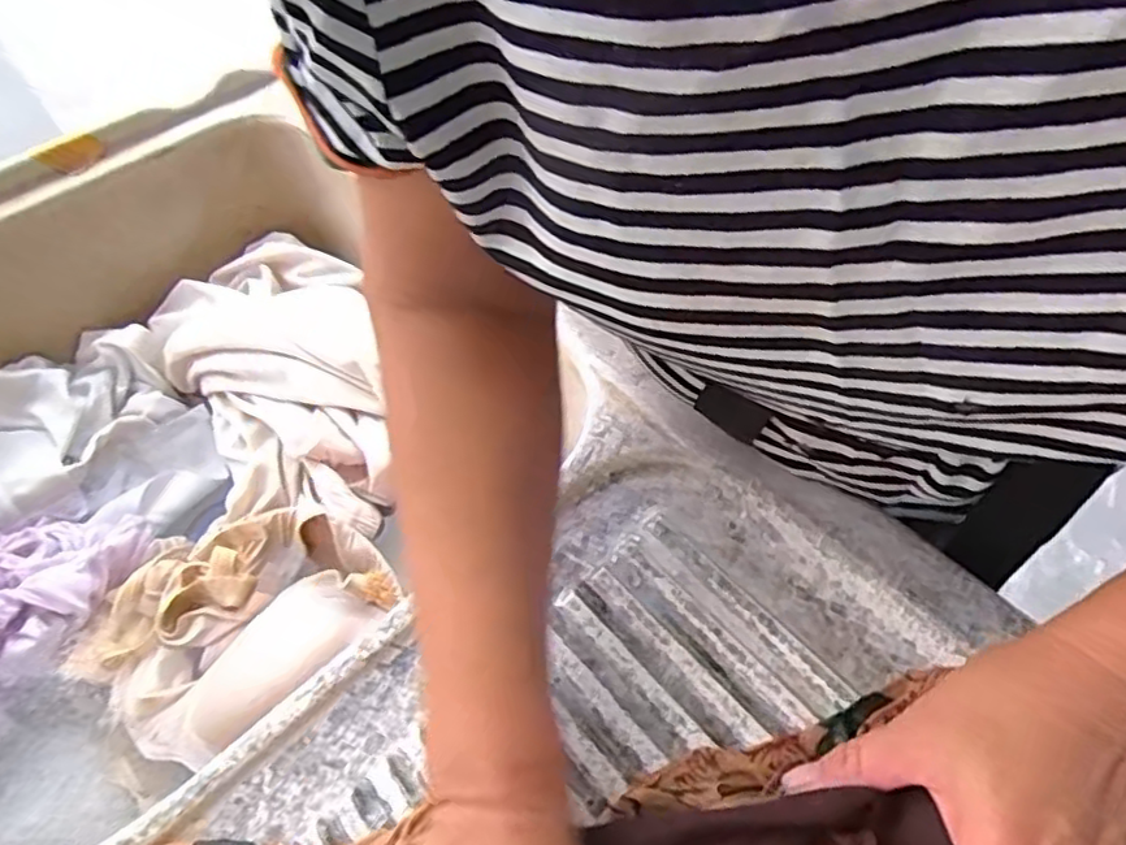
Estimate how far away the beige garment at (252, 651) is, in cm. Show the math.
Edge pixels: (116, 717), (350, 526)
Actual span ≈ 19.4 cm
Apparent span = sqrt((350 - 116)^2 + (717 - 526)^2) = 302 px
Focal length ≈ 770 px
Depth = focal length * actual span / apparent span = 770 * 19.4 / 302 = 49.5 cm
